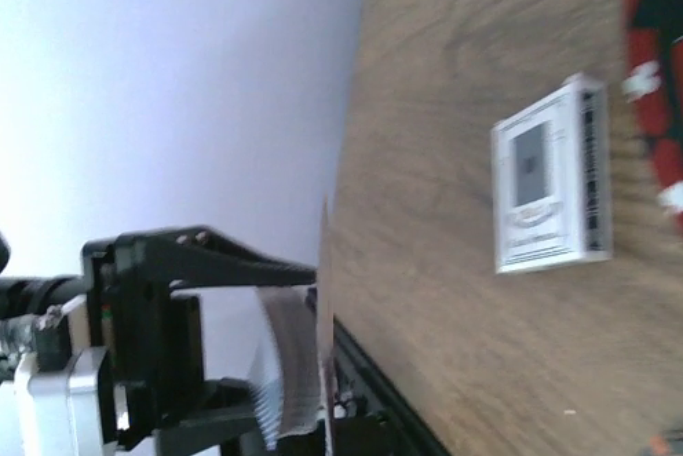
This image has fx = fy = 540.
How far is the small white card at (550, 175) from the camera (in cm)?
28.4
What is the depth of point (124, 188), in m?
0.620
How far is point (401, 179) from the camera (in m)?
0.477
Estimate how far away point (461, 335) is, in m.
0.386
